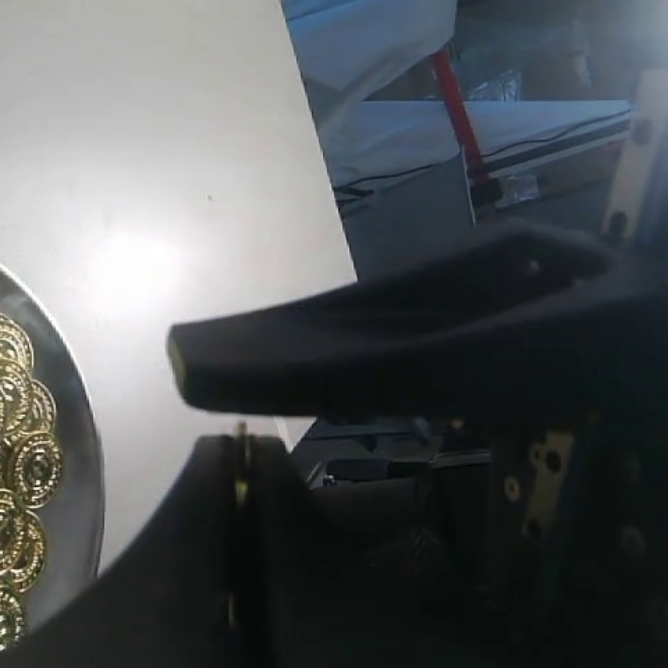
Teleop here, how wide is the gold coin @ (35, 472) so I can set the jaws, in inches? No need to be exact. 1 inch
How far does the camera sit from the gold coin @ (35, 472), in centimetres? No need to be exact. 31 centimetres
